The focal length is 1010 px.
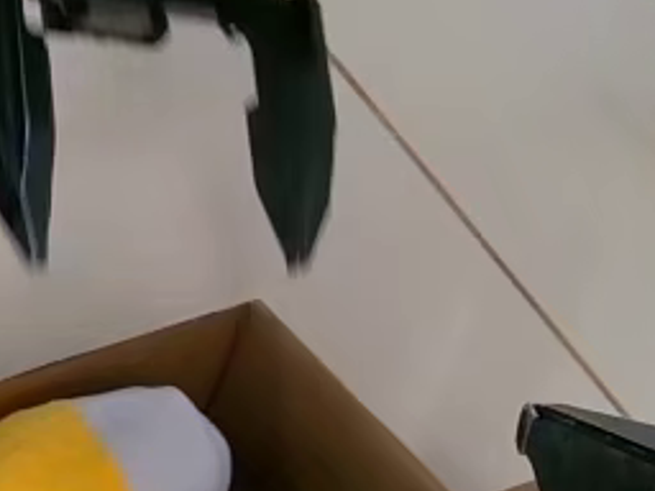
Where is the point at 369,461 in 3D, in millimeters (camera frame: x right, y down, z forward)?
(11, 58, 273)

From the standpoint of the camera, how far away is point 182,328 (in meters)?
0.27

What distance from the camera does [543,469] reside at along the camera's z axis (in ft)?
0.35

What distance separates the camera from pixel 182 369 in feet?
0.93

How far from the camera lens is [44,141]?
8.40 inches

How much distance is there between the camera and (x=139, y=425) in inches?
9.46

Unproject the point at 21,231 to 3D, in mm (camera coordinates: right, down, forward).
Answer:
(-67, -3, 216)

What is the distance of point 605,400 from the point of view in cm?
42.8

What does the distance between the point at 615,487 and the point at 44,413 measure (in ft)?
0.56

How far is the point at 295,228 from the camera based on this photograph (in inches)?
10.46

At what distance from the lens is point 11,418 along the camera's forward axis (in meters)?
0.24

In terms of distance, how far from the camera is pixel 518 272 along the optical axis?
484 millimetres

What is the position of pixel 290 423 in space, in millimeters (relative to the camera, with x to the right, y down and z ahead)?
(-11, 51, 289)
